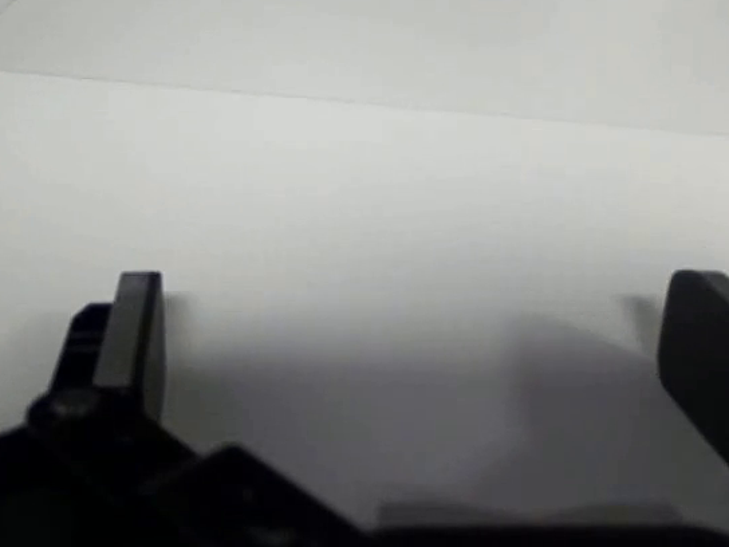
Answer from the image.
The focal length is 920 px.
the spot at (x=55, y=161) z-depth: 22.5 cm.
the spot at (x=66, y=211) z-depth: 21.0 cm.
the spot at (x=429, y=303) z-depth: 19.5 cm.
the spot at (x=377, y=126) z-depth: 24.5 cm.
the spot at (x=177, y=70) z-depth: 37.0 cm.
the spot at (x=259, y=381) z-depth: 17.5 cm.
